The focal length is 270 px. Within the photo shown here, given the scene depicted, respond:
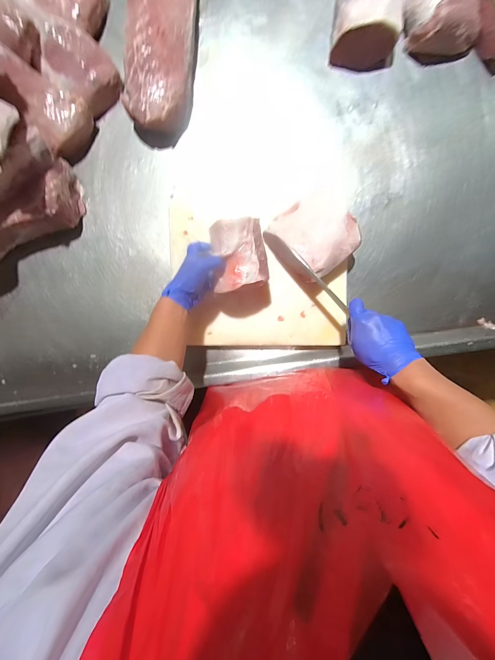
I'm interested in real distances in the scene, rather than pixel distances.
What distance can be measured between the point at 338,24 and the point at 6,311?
3.076ft

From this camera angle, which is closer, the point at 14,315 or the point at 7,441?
the point at 14,315

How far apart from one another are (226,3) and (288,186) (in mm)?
419

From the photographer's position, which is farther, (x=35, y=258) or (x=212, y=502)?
(x=35, y=258)

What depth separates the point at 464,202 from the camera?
566 millimetres

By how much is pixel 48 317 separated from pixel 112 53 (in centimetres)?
59.6

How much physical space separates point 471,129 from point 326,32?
0.365 m

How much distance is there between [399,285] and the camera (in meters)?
0.583

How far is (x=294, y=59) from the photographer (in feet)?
1.917

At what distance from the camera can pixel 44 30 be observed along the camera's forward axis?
1.778 ft

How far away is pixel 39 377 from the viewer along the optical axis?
62.6cm

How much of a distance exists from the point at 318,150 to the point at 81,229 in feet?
1.828

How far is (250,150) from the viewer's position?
1.957ft

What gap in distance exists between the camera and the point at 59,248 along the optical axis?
0.626m

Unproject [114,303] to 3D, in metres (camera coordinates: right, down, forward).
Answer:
(-0.304, -0.060, 0.614)

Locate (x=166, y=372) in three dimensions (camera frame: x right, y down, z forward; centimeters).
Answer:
(-11.2, 5.8, 37.0)

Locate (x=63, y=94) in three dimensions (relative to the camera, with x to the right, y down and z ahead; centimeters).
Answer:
(-37.9, -48.5, 55.4)

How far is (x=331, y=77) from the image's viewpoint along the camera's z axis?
57.5cm

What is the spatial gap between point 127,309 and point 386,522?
1.964ft

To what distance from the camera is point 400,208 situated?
57.3 cm

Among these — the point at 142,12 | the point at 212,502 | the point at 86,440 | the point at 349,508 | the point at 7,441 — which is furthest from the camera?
the point at 7,441

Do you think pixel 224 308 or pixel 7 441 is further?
pixel 7 441

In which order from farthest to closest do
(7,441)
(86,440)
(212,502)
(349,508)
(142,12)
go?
(7,441), (142,12), (86,440), (212,502), (349,508)
